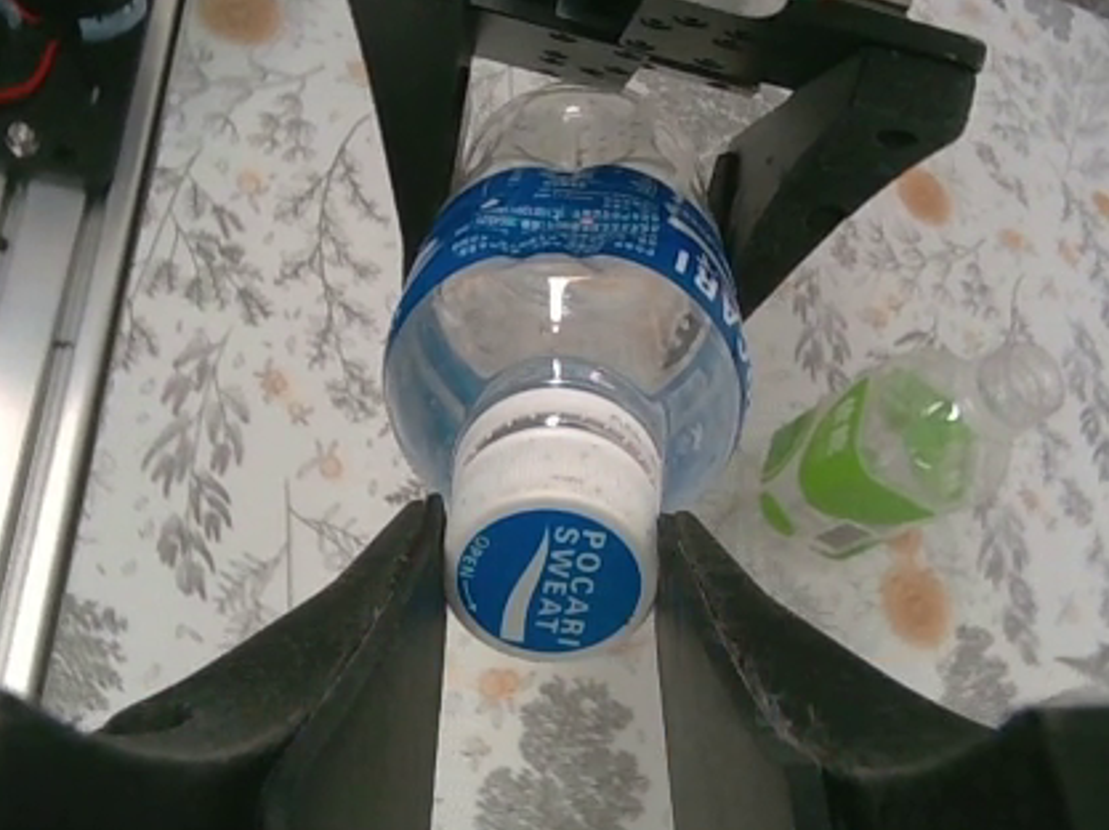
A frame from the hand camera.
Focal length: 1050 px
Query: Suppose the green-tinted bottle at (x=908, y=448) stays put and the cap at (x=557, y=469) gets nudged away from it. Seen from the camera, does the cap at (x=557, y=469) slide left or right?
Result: left
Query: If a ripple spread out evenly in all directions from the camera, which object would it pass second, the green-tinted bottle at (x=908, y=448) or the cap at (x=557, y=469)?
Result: the green-tinted bottle
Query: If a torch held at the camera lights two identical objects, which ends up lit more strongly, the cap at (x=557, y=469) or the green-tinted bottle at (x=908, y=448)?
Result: the cap
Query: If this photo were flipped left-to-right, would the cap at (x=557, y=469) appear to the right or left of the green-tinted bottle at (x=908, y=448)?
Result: right
